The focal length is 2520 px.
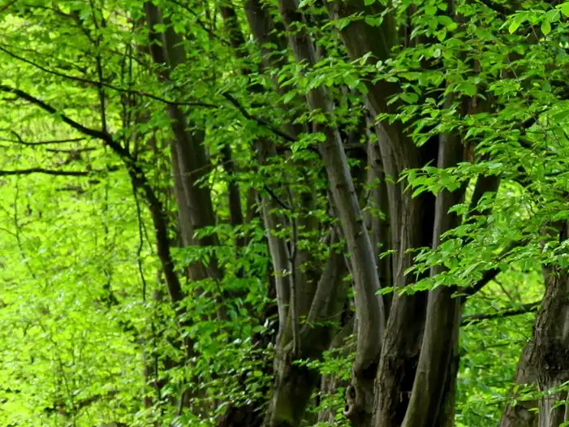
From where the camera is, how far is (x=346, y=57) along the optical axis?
17431 millimetres

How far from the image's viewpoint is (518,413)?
16160mm

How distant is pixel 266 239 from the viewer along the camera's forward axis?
79.8ft

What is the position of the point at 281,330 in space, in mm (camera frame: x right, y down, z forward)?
(-29, 1031, 22131)

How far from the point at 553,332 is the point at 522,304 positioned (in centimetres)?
762

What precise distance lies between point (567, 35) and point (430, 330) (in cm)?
427

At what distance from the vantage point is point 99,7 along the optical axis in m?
23.7

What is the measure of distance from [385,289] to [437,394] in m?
2.77

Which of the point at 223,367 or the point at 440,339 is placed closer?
the point at 440,339

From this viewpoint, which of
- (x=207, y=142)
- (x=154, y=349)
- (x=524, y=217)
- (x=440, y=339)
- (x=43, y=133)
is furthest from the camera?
(x=43, y=133)

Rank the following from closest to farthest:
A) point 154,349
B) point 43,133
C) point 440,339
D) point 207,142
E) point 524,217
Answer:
1. point 524,217
2. point 440,339
3. point 207,142
4. point 154,349
5. point 43,133

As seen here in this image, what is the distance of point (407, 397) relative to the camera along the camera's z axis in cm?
1818

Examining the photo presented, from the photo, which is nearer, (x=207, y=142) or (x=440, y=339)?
(x=440, y=339)

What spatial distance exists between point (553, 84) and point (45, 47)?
11.6 m

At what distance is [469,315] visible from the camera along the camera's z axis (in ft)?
67.0

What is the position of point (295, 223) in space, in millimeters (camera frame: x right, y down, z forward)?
(98, 88, 21783)

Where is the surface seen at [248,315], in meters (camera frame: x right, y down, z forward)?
(-0.34, 0.97, 24.05)

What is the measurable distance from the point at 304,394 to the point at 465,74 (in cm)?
904

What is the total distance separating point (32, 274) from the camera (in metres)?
32.2

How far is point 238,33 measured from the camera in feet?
77.0

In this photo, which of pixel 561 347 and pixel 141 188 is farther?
pixel 141 188

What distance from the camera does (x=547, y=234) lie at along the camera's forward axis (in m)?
12.4

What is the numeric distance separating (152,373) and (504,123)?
58.1 ft
